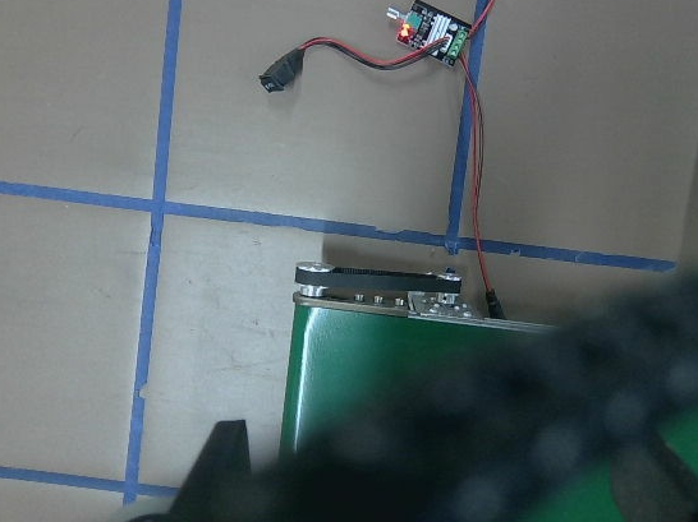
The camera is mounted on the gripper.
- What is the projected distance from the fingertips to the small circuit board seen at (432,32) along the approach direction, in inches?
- 12.7in
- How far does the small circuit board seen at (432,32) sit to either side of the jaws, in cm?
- right 2.7cm
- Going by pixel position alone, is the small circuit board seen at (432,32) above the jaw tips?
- yes
